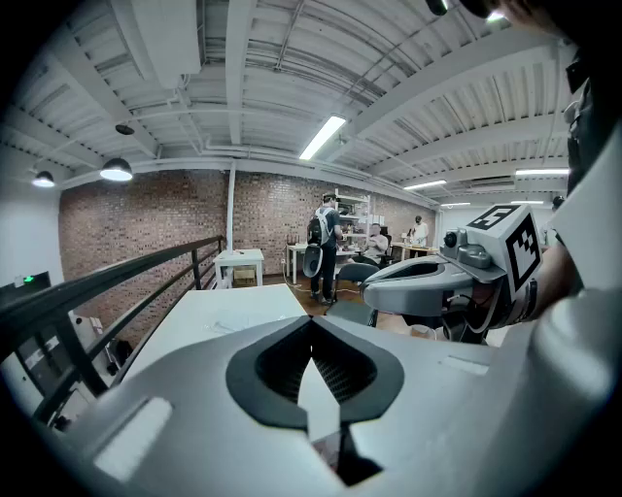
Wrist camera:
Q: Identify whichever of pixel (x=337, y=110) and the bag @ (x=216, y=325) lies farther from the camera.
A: Pixel (x=337, y=110)
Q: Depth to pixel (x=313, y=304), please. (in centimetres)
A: About 210.7 centimetres
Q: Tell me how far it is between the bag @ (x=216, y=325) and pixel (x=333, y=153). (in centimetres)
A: About 315.6 centimetres
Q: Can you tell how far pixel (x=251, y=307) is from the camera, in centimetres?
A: About 60.3 centimetres
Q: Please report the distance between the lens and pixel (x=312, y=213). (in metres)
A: About 3.446 metres
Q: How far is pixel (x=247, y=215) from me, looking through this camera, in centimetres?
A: About 289.5 centimetres
